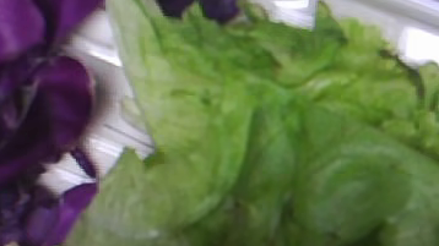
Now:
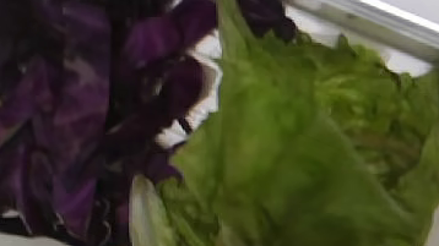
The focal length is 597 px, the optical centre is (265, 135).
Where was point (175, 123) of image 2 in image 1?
[66, 155]
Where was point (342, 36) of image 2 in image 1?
[321, 4]
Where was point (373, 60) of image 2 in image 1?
[376, 45]
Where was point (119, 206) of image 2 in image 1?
out of view
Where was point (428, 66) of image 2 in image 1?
out of view
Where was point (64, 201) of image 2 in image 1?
out of view
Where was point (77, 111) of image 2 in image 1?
out of view
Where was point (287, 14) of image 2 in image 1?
out of view
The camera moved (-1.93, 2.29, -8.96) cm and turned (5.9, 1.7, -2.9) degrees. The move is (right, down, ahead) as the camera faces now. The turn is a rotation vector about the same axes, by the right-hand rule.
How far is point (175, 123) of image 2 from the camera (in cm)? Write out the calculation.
In image 1: (66, 155)
Lens distortion: small
Without the rotation = (66, 155) rotated by (-5.9, -1.7, 2.9) degrees = (42, 207)
Parallax in x = 42 - 175 = -133 px
Pixels from centre = 42 - 265 = -223 px
Depth = (focal length * move right - pixels from centre * move ahead) / parallax = (597 * (-1.93) - (-223) * (-8.96)) / (-133) = (-1152.21 - 1998.08) / (-133) = -3150.29 / (-133) = 23.7 cm
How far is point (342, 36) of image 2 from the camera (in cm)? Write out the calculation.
In image 1: (321, 4)
Lens distortion: small
Without the rotation = (321, 4) rotated by (-5.9, -1.7, 2.9) degrees = (307, 70)
Parallax in x = 307 - 342 = -35 px
Pixels from centre = 307 - 265 = 42 px
Depth = (focal length * move right - pixels from centre * move ahead) / parallax = (597 * (-1.93) - 42 * (-8.96)) / (-35) = (-1152.21 - (-376.32)) / (-35) = -775.89 / (-35) = 22.2 cm
